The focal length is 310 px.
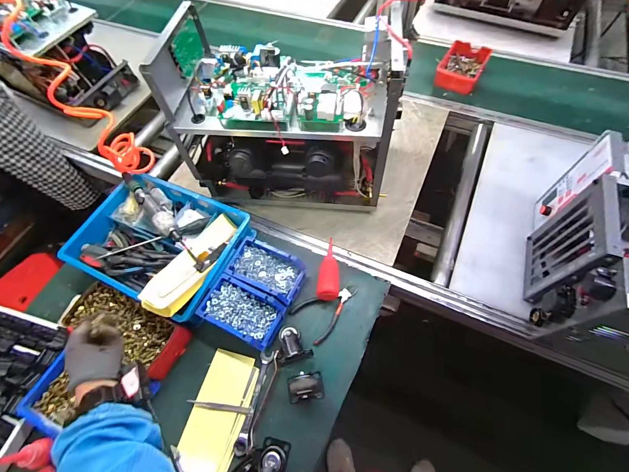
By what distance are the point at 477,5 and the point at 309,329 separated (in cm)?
140.3

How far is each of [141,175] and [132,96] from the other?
50.5cm

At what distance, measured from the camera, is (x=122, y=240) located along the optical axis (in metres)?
0.75

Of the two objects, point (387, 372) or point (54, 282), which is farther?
point (387, 372)

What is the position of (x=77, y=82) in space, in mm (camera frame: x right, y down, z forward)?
(-758, -489, 976)

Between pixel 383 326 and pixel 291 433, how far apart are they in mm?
946

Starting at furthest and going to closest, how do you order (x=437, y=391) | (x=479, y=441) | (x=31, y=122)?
(x=437, y=391) → (x=479, y=441) → (x=31, y=122)

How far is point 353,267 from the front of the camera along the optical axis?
0.72 m

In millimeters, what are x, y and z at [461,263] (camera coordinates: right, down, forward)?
(366, 68, 759)

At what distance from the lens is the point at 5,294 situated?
0.98 meters

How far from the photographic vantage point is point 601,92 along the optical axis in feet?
3.29

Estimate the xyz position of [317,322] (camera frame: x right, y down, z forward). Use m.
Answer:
(0.006, 0.193, 0.680)

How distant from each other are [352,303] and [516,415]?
2.922 feet

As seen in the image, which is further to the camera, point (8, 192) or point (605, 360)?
point (8, 192)

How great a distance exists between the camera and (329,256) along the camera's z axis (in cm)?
73.3

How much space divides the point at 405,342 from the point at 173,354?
1.08 meters

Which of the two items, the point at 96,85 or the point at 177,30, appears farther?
the point at 96,85

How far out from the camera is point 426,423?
50.81 inches

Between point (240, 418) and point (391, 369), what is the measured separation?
0.99 meters

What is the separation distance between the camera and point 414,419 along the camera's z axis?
131.4cm

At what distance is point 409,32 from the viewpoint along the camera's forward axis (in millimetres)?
1187

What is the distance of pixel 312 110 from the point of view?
598 millimetres

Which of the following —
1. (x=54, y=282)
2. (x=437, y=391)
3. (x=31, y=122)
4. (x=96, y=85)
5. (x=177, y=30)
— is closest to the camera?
(x=177, y=30)
